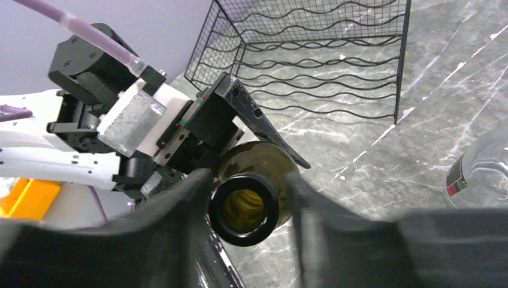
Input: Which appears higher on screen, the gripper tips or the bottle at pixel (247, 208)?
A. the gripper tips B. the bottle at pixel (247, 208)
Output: A.
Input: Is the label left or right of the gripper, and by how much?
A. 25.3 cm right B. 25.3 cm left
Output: A.
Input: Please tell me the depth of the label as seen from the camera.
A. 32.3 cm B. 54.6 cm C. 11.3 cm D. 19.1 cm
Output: A.
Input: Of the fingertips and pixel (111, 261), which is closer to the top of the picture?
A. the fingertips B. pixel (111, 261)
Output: A.
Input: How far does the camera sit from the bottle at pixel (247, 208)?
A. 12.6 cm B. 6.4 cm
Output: A.
